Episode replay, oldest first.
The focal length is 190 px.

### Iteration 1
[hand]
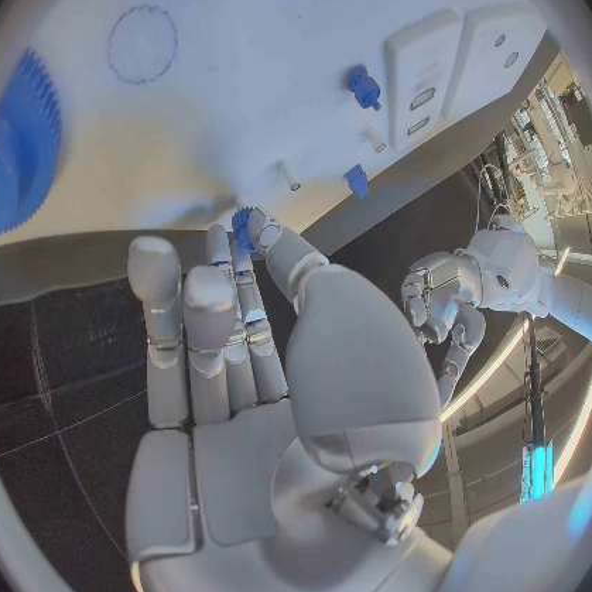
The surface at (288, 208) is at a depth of 194 millimeters.
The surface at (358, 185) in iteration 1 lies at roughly 177 millimeters from the camera.
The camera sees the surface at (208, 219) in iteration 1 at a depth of 136 millimeters.

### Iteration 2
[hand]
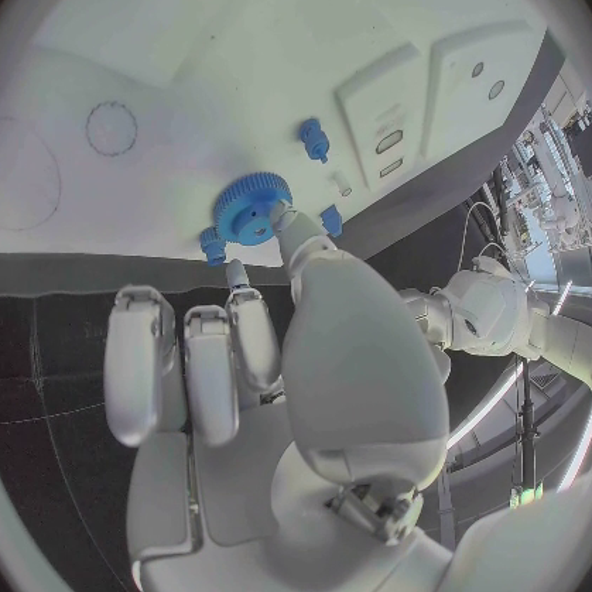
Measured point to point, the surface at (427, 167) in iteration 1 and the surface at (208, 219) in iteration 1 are 375 millimeters apart.

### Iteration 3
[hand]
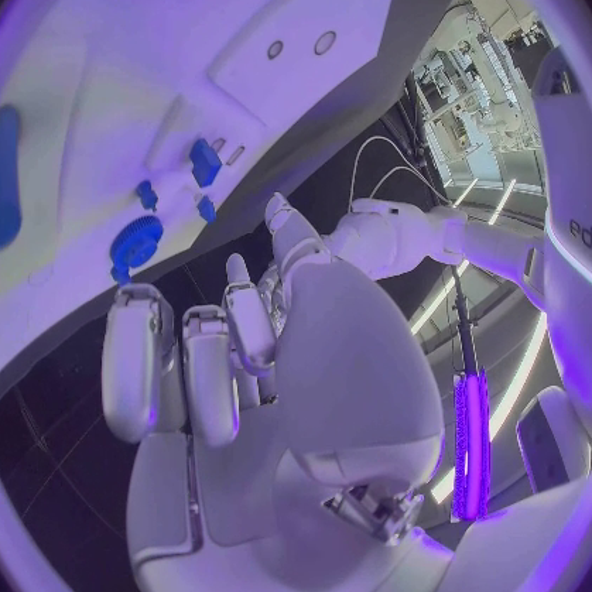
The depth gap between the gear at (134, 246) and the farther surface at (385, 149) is 412 millimeters.

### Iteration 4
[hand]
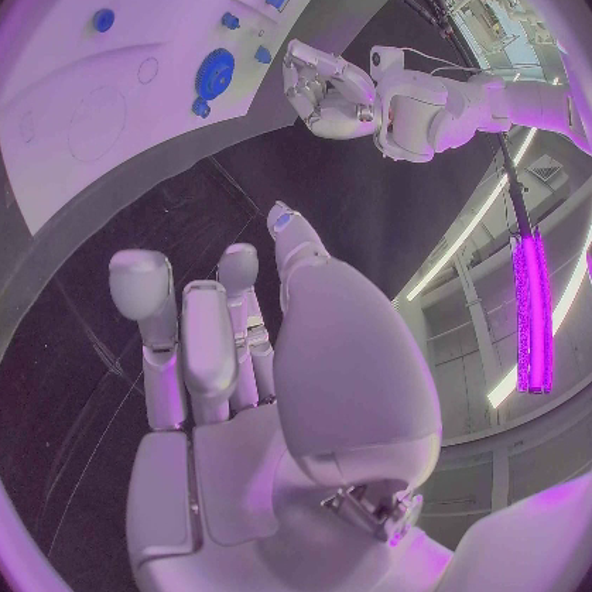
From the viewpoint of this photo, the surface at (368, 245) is 1092 millimeters away.
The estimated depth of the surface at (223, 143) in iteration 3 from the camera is 143 millimeters.
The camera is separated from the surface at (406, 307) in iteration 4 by 2084 millimeters.
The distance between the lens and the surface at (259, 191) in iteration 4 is 928 millimeters.
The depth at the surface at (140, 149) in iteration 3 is 84 millimeters.
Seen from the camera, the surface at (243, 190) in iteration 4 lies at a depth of 920 millimeters.
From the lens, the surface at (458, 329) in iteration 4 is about 2196 millimeters away.
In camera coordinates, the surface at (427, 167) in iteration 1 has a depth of 276 millimeters.
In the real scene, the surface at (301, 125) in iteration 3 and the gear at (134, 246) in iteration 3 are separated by 242 millimeters, point to point.
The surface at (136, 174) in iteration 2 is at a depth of 68 millimeters.
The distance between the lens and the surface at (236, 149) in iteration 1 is 91 millimeters.
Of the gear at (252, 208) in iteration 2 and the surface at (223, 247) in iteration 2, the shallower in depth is the gear at (252, 208) in iteration 2.
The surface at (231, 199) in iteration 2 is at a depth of 111 millimeters.
